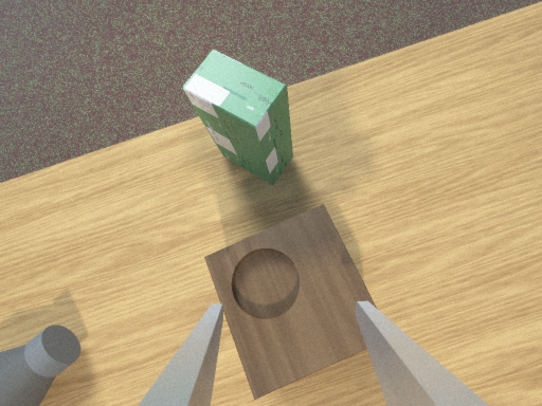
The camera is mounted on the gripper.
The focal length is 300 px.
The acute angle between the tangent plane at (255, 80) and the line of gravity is 90 deg.
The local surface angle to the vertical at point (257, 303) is 90 deg.
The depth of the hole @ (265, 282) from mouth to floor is 0.3 inches.
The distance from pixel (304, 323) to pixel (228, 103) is 4.9 inches.
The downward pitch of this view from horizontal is 73 deg.
